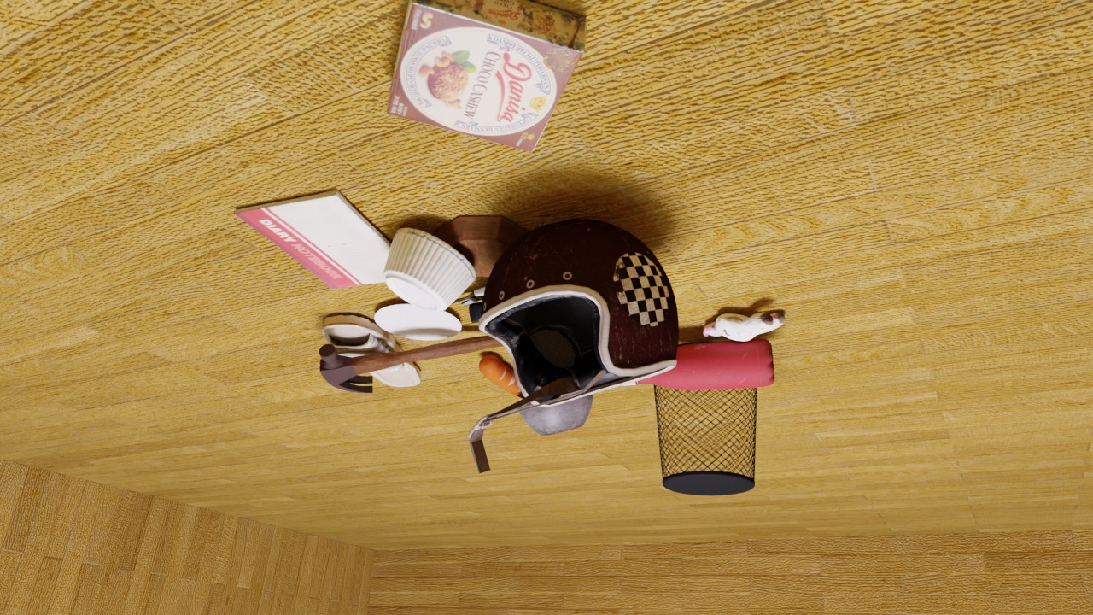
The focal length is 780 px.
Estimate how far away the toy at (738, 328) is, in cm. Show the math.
Opposite edges: (703, 328), (783, 323)
Physical size ≈ 11.8 cm
Apparent size = √((783 − 703)² + (328 − 323)²) = 80 px
Distance from the camera = focal length × physical size ÷ apparent size = 780 × 11.8 ÷ 80 = 115.0 cm
